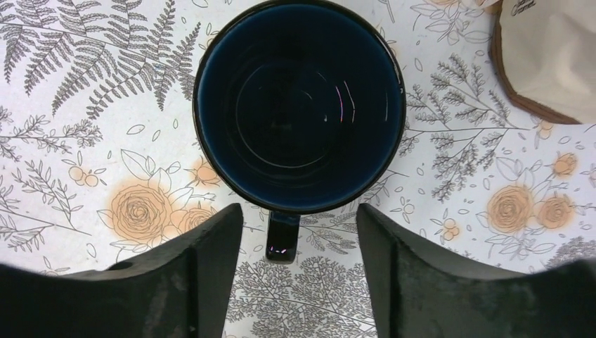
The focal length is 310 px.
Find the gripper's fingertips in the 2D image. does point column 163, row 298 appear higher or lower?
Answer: lower
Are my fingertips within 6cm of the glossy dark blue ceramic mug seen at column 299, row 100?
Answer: no
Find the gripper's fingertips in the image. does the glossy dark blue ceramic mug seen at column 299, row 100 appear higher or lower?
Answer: higher
